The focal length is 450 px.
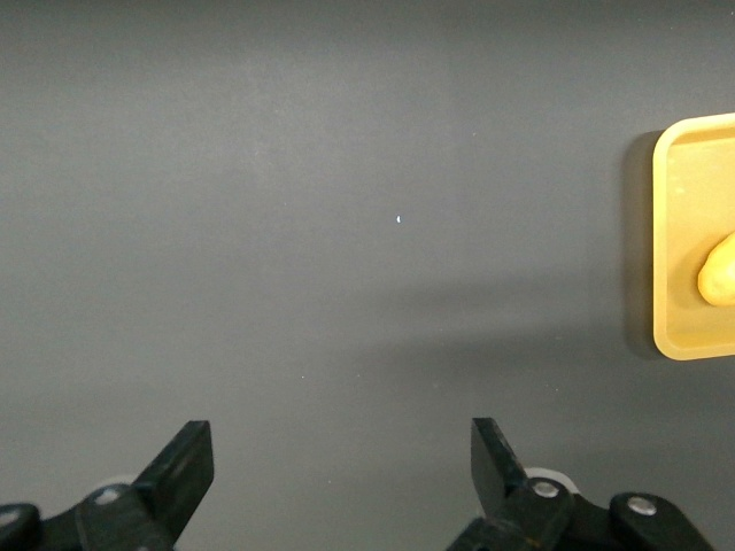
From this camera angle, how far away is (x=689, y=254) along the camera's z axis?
49.7 centimetres

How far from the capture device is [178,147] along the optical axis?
1.574ft

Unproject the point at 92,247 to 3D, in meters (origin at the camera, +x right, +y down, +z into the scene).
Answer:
(-0.316, -0.037, 0.500)

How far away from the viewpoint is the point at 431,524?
564 millimetres

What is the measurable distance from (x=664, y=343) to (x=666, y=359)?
38 mm

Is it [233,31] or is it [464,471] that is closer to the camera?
[233,31]

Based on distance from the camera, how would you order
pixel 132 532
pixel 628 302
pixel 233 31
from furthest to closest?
1. pixel 628 302
2. pixel 233 31
3. pixel 132 532

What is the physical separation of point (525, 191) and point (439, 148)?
0.348 feet

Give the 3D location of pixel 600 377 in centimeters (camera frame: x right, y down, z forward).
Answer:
(27.4, 11.6, 52.8)

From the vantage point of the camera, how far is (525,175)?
1.592ft

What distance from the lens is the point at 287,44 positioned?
18.15 inches

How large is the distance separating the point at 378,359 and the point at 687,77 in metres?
0.452

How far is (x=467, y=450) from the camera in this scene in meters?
0.545

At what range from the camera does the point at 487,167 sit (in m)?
0.484

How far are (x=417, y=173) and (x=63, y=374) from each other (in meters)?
0.479

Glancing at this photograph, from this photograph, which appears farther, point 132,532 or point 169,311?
point 169,311

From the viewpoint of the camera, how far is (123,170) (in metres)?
0.484

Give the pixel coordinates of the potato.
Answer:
(719, 271)
